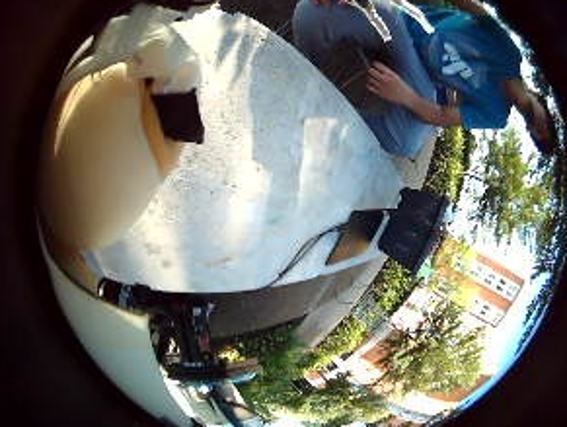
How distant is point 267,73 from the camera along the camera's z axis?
18.5 cm

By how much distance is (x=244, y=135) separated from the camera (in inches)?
8.80

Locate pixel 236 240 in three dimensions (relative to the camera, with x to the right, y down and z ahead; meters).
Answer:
(-0.100, 0.059, 0.313)

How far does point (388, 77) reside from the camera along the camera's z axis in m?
0.215

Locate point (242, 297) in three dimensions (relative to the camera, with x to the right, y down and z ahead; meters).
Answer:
(-0.356, 0.714, 1.170)

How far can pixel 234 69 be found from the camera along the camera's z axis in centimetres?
16.1

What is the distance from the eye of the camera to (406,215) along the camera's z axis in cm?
66.9

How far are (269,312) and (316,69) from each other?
75.96 inches

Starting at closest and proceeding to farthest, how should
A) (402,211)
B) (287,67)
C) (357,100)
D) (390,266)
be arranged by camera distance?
1. (287,67)
2. (402,211)
3. (357,100)
4. (390,266)

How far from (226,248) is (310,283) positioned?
1582 millimetres

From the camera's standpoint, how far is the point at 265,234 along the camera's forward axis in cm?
34.4

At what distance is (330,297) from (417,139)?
2.530 meters

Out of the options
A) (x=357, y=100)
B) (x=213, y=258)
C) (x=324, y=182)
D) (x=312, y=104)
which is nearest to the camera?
(x=312, y=104)

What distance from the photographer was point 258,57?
163mm

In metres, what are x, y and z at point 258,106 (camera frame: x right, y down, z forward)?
(-0.049, -0.179, 0.209)

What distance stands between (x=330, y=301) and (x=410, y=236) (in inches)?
87.52

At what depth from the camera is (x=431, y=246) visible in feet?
1.707

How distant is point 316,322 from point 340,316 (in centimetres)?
147.0

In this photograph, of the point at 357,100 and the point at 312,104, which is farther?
the point at 357,100

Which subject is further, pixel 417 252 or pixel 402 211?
pixel 402 211

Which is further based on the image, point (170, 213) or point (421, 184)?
point (421, 184)

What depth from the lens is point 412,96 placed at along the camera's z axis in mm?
236

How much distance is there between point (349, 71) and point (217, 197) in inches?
44.97
